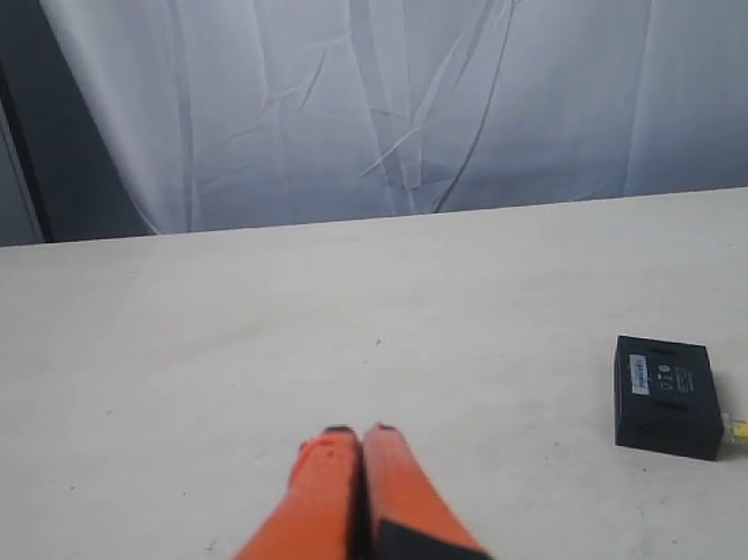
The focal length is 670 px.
The forward offset of the box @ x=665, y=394 from the gripper's fingertips along the approach axis is 25.0 centimeters.
Compared with the fingertips, the box sits off to the side by 18.1 centimeters right.
